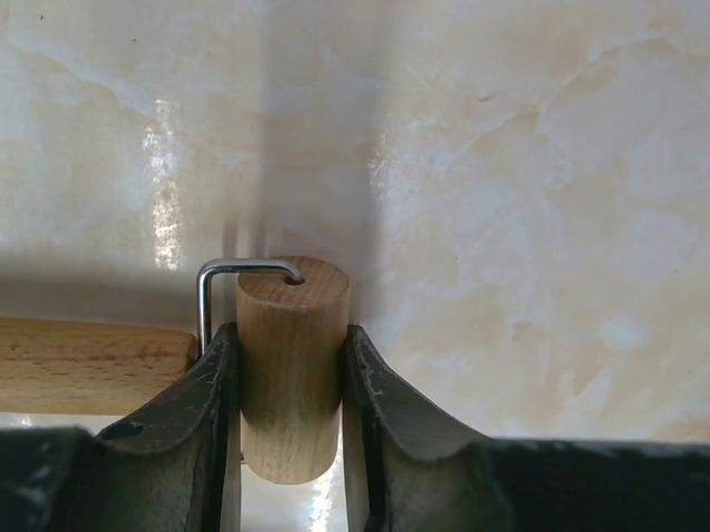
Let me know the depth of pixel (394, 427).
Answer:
Roughly 2.9 in.
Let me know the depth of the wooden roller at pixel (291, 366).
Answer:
Roughly 4.7 in.
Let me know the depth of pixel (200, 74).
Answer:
Roughly 4.5 in.
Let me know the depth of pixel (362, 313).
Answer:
Roughly 5.9 in.
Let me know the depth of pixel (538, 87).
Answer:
Roughly 5.0 in.
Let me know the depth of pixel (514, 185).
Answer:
Roughly 5.4 in.
